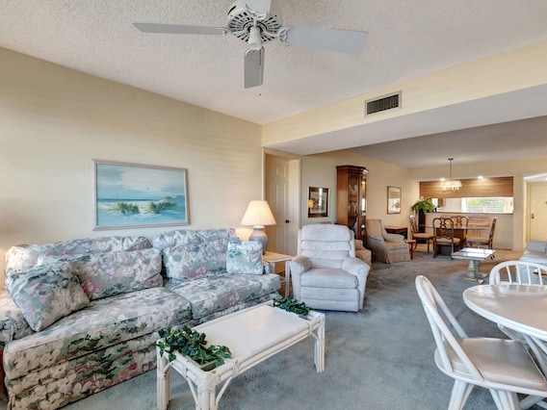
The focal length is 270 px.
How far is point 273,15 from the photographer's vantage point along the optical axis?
55.2 inches

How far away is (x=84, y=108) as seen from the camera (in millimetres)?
2733

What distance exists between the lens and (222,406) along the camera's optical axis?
1690 millimetres

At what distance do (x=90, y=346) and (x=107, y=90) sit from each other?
2.45 metres

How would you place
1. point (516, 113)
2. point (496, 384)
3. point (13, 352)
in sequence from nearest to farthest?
point (496, 384) < point (13, 352) < point (516, 113)

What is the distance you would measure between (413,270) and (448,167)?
15.9 feet

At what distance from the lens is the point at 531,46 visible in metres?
2.15

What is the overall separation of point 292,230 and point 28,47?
4252mm

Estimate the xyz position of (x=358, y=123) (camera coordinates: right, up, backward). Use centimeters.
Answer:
(102, 97, -323)

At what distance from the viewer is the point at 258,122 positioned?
14.2ft

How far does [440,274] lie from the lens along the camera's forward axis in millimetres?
4880

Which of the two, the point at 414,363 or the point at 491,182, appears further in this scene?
the point at 491,182

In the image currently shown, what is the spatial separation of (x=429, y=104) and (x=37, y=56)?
3669mm

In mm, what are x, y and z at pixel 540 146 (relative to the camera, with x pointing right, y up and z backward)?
(5462, 1188, -5486)

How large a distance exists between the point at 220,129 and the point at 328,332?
2919 mm

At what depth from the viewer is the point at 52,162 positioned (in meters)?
2.57

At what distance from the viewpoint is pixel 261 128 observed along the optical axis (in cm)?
444

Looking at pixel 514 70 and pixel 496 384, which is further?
pixel 514 70

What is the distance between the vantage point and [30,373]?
1593 millimetres

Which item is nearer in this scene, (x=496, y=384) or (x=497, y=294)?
(x=496, y=384)

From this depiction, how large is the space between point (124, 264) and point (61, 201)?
34.4 inches

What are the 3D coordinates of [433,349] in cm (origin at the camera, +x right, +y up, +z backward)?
(136, -123, -229)

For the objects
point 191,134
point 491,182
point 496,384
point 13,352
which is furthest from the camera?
point 491,182
